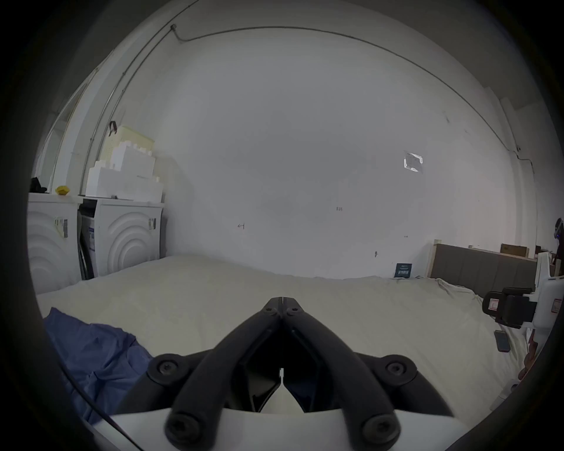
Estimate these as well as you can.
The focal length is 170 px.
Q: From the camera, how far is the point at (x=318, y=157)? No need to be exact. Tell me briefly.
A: The camera depth at the point at (x=318, y=157) is 1068 mm.
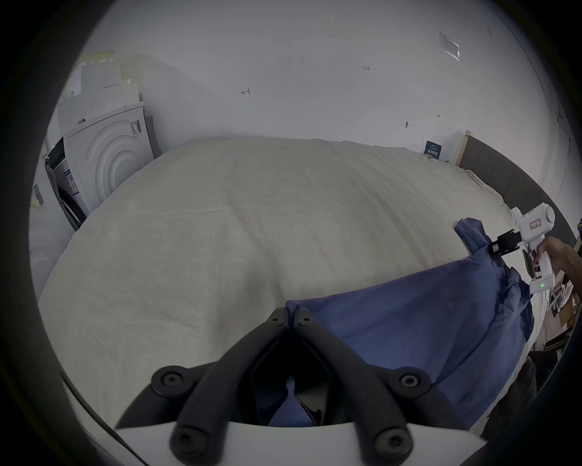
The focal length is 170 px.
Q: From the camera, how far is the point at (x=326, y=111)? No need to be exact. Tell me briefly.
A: The camera depth at the point at (x=326, y=111) is 774 mm.
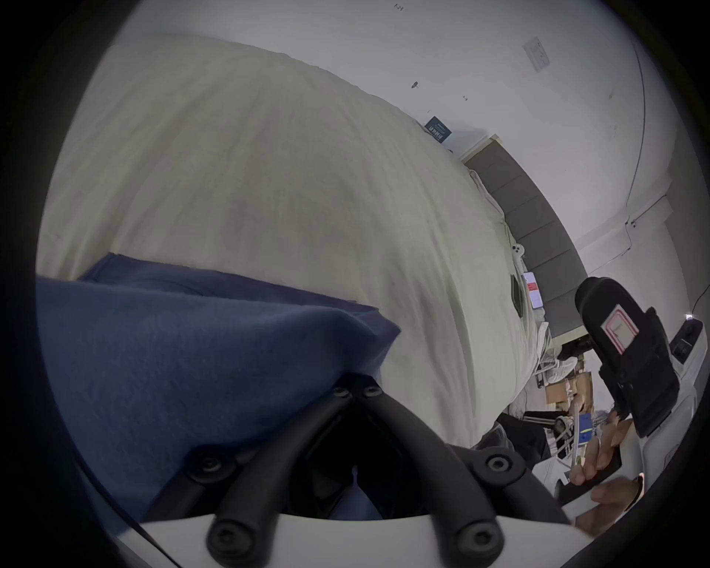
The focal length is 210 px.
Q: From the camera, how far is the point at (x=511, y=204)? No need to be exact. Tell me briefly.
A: The camera depth at the point at (x=511, y=204) is 822 mm.
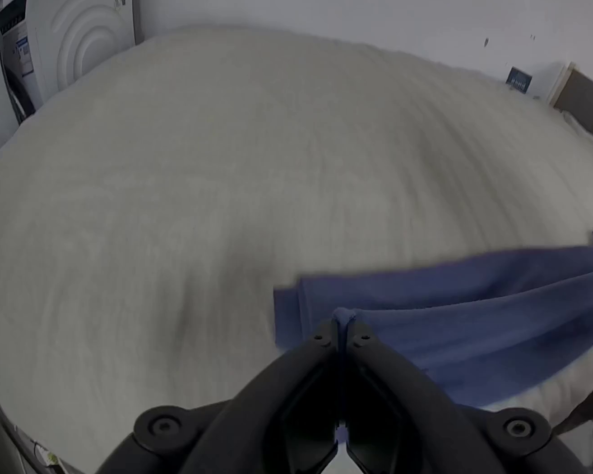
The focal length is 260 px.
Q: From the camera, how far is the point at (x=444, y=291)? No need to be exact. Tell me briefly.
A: The camera depth at the point at (x=444, y=291) is 181 mm.
